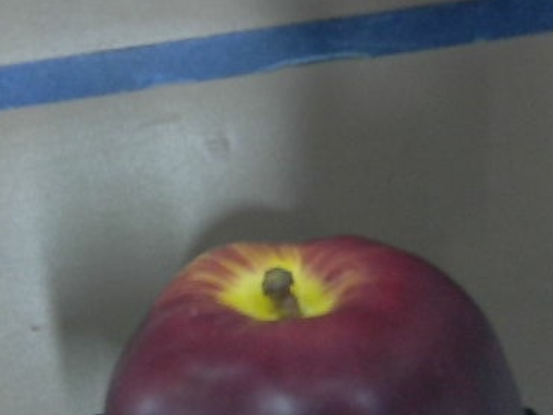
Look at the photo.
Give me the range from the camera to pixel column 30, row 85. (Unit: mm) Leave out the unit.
160
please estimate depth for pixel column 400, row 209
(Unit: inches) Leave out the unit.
6.7
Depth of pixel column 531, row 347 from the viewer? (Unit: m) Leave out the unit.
0.179
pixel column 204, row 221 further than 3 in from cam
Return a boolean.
True
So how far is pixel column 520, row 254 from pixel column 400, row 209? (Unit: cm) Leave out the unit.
3.3
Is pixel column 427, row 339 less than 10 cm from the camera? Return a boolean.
False
